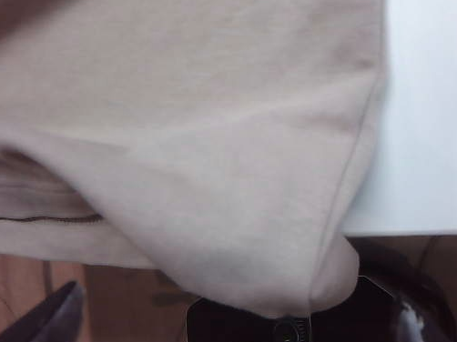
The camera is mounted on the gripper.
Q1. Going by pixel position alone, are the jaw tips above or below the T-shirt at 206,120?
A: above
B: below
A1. B

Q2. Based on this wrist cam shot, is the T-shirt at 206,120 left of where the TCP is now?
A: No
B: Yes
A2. B

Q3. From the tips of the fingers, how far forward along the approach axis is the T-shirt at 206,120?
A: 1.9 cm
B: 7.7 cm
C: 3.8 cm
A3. B

